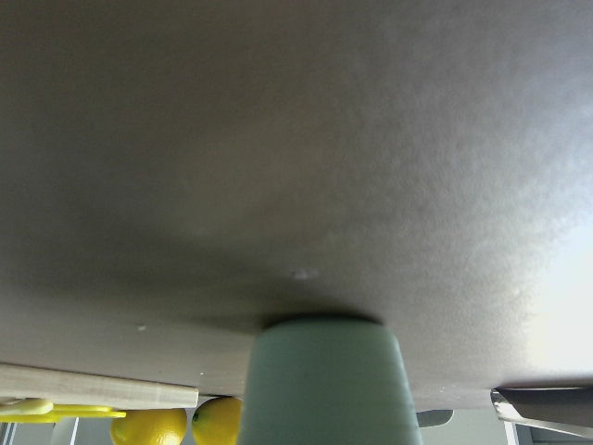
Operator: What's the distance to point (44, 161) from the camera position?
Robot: 6.7 centimetres
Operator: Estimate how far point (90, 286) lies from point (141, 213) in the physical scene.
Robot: 5.3 centimetres
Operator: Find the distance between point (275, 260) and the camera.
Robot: 10.5 centimetres
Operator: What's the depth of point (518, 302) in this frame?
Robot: 13.9 centimetres
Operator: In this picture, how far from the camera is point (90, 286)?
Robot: 12.2 centimetres
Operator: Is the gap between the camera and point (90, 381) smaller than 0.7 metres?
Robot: yes
